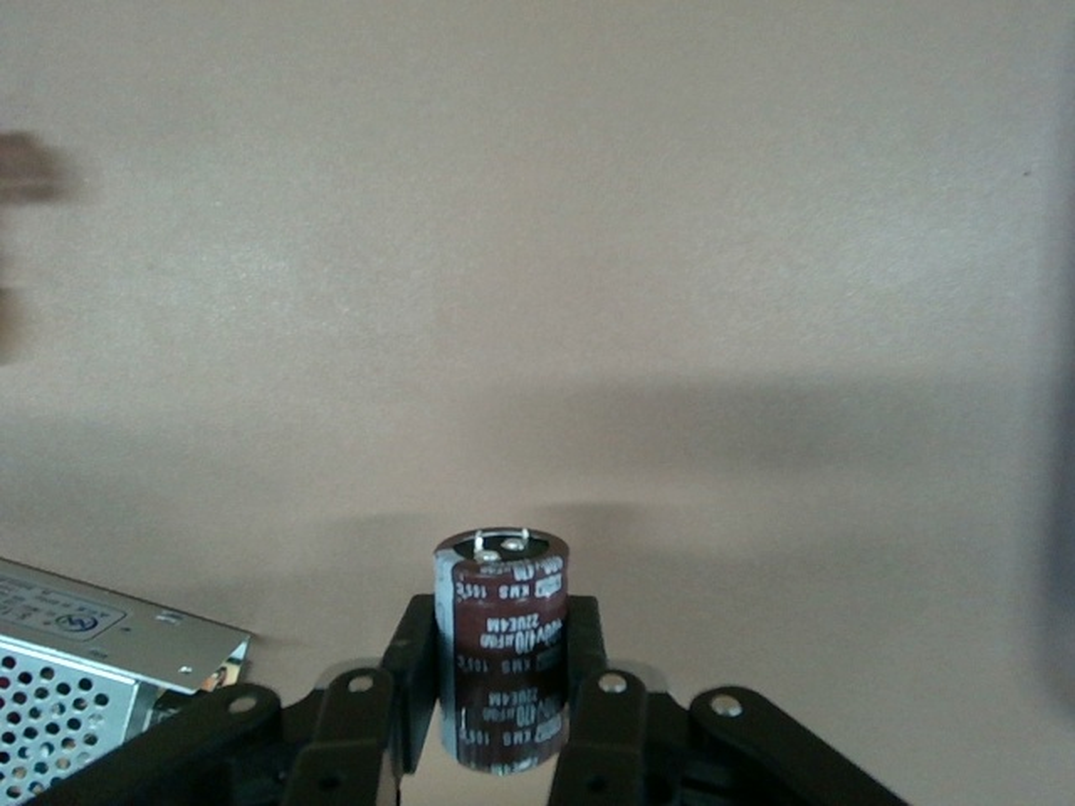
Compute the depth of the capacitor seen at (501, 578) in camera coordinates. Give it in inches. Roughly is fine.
5
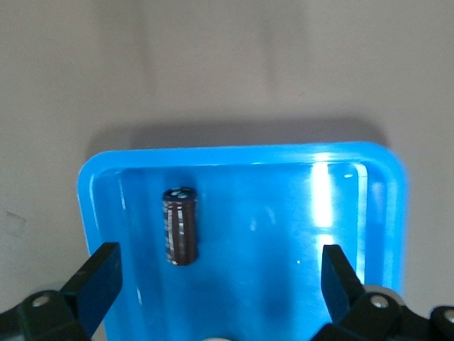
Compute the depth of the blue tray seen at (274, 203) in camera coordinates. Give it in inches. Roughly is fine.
12
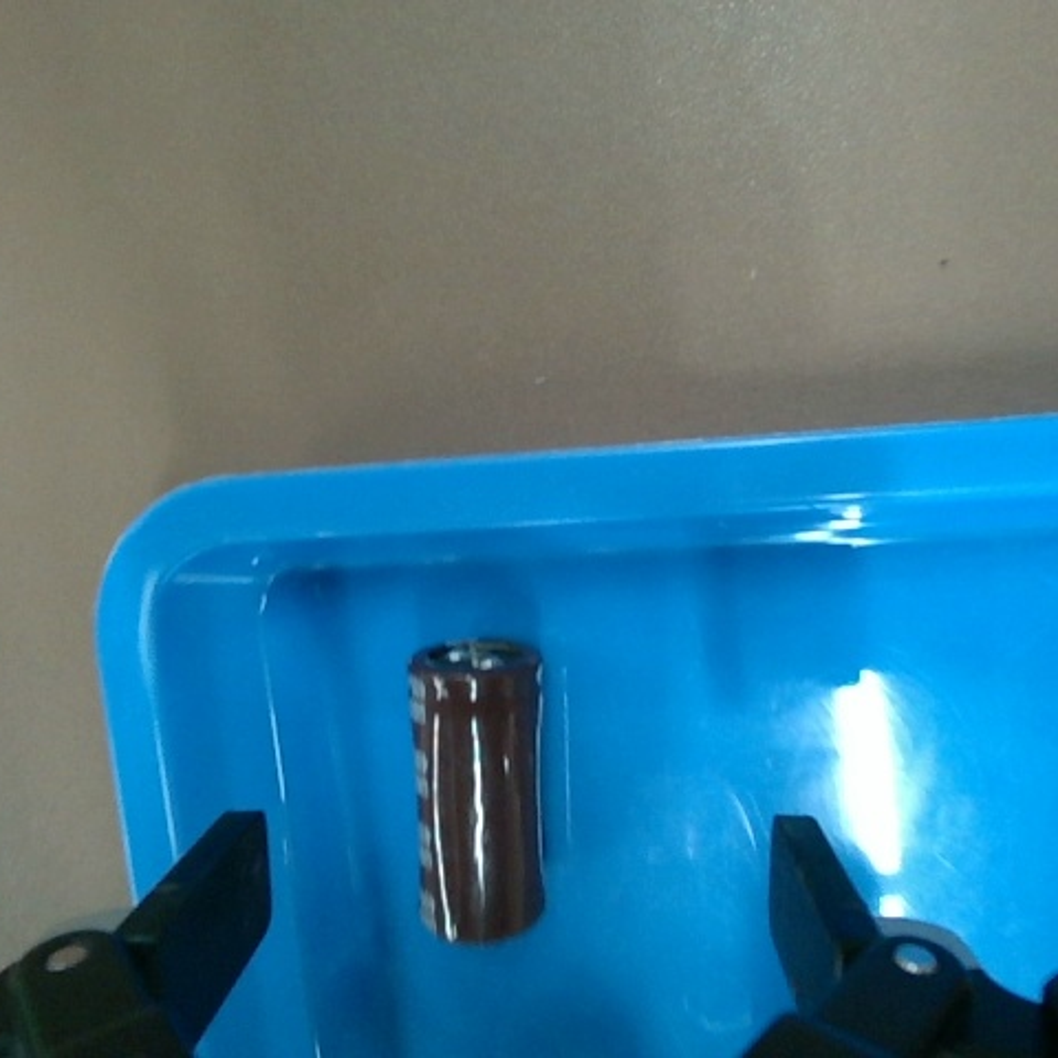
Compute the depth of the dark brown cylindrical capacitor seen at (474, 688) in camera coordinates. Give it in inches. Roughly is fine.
7
